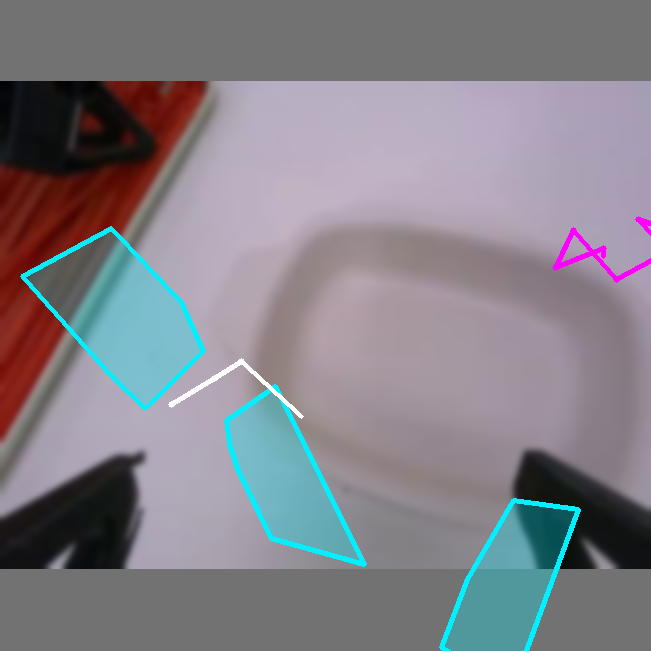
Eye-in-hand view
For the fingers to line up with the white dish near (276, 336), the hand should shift 2.9 cm to the left.
